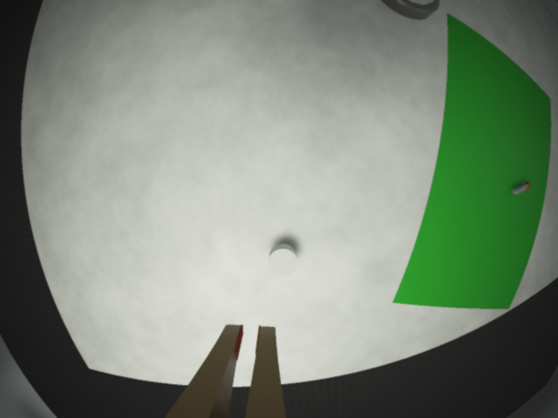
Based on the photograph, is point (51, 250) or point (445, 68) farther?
point (51, 250)

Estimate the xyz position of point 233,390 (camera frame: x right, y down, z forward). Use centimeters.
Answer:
(-31.9, 126.7, 135.4)

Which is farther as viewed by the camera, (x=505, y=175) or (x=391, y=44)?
(x=505, y=175)

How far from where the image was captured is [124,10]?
195 millimetres

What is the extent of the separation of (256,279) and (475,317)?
337 mm

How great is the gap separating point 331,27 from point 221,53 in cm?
12.0

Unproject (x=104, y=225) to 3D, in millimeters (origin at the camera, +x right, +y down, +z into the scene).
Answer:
(-207, 19, 237)

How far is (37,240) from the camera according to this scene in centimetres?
24.1

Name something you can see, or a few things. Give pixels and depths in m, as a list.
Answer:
- battery (520, 188): 0.221 m

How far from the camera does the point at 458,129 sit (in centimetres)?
22.1

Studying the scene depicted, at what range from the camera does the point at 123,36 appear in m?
0.20

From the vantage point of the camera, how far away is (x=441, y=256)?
0.800 ft

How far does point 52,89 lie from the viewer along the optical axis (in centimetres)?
20.8

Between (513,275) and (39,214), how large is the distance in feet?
2.40

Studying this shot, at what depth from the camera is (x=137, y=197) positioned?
23.2 centimetres

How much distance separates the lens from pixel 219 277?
0.807 feet

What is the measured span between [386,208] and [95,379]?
2649 millimetres
